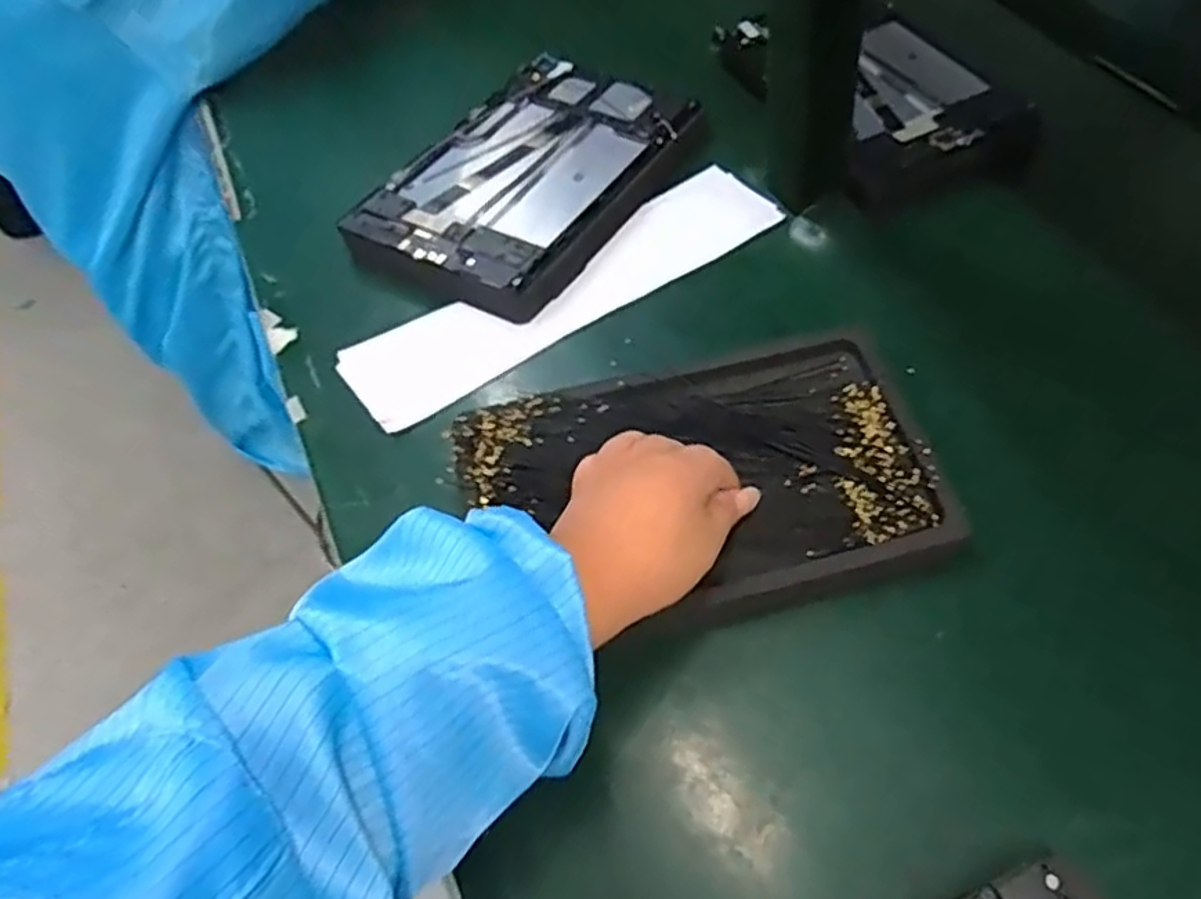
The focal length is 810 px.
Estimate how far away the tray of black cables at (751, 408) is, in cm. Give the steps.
Edges: (465, 502), (909, 411)
Physical span ≈ 24.2 cm
Span in pixels = √((909 - 465)² + (502 - 411)²) = 453 px
Depth = focal length × physical span / span in pixels = 810 × 24.2 / 453 = 43.3 cm
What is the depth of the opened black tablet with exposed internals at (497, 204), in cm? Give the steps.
Edges: (338, 227), (699, 105)
Physical span ≈ 27.5 cm
Span in pixels = √((699 - 338)² + (227 - 105)²) = 381 px
Depth = focal length × physical span / span in pixels = 810 × 27.5 / 381 = 58.5 cm
